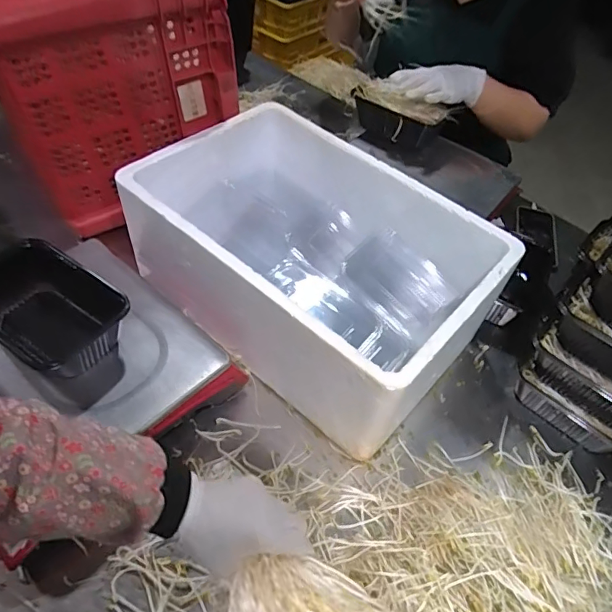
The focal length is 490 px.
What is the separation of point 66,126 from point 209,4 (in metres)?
0.268

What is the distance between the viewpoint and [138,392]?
0.561 metres

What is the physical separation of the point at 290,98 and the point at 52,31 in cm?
73.0

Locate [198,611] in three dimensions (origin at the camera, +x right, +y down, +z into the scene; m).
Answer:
(-0.115, 0.328, 0.520)

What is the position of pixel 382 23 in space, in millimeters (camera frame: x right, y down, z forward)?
(135, -498, 869)

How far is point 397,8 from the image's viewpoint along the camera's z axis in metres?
0.858

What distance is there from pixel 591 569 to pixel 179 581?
0.481 metres

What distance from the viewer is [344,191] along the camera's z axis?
790 mm

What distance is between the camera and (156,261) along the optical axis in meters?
0.719

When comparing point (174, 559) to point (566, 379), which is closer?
point (174, 559)

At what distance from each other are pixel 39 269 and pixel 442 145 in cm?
74.2

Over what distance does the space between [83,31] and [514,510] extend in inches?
31.75

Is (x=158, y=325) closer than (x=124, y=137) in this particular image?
Yes

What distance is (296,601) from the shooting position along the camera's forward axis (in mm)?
394

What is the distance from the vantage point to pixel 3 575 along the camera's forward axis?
521mm

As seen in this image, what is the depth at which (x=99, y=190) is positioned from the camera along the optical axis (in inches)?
31.92

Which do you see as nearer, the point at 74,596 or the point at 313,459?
the point at 74,596

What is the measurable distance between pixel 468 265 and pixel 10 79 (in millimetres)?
652

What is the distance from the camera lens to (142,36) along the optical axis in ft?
2.270

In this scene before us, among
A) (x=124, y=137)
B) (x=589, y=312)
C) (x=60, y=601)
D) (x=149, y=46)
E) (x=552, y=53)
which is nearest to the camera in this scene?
(x=60, y=601)

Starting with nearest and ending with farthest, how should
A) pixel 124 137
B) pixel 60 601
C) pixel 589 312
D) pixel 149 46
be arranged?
pixel 60 601 < pixel 589 312 < pixel 149 46 < pixel 124 137

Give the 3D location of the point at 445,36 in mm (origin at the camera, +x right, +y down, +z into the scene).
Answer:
(286, -551, 1004)

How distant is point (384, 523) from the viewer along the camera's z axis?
1.920 ft
